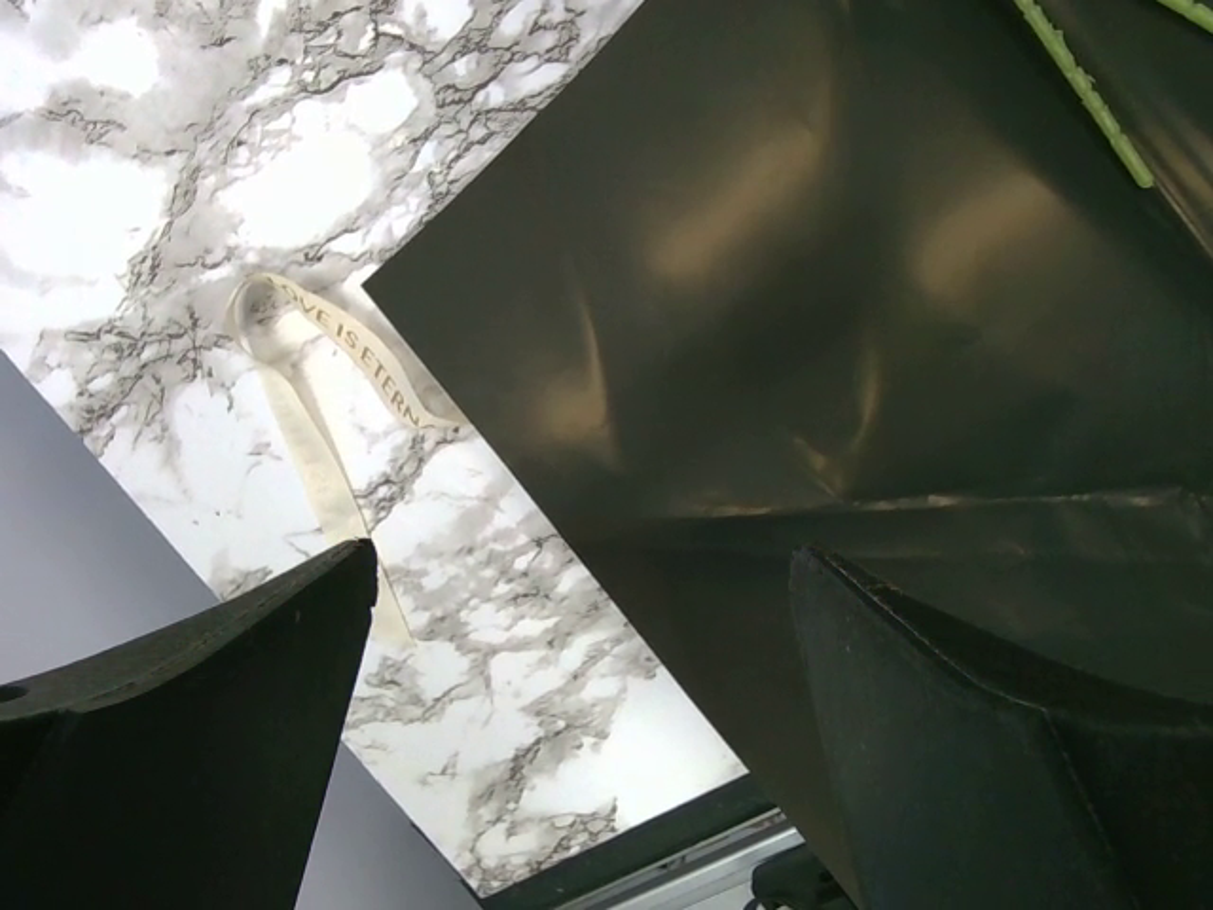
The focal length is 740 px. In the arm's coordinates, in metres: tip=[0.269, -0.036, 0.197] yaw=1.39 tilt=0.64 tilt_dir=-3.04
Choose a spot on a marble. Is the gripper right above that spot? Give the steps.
Marble: at (192, 146)
Going straight down, the gripper lands at: (676, 411)
Offset right in the image ≈ -0.224 m
Offset up in the image ≈ 0.111 m
Image right, in the arm's axes = (cos(yaw), sin(yaw)) = (cos(1.39), sin(1.39)) = (0.180, 0.984)
Image up, in the arm's axes = (-sin(yaw), cos(yaw)) = (-0.984, 0.180)
Move = offset right × image right + offset up × image up = -0.224 × (0.180, 0.984) + 0.111 × (-0.984, 0.180) = (-0.150, -0.200) m
Target = tip + move = (0.269, -0.036) + (-0.150, -0.200) = (0.119, -0.236) m
Length of the move = √((-0.150)² + (-0.200)²) = 0.250 m
Lined up (within 0.02 m)? 0.250 ≥ 0.02, so no
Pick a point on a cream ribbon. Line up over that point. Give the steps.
Cream ribbon: at (296, 412)
Going straight down, the gripper lands at: (676, 411)
Offset right in the image ≈ -0.189 m
Offset up in the image ≈ -0.012 m
Image right, in the arm's axes = (cos(yaw), sin(yaw)) = (cos(1.39), sin(1.39)) = (0.180, 0.984)
Image up, in the arm's axes = (-sin(yaw), cos(yaw)) = (-0.984, 0.180)
Move = offset right × image right + offset up × image up = -0.189 × (0.180, 0.984) + (-0.012) × (-0.984, 0.180) = (-0.022, -0.188) m
Target = tip + move = (0.269, -0.036) + (-0.022, -0.188) = (0.247, -0.224) m
Length of the move = √((-0.022)² + (-0.188)²) = 0.189 m
Already lined up (within 0.02 m)? 0.189 ≥ 0.02, so no
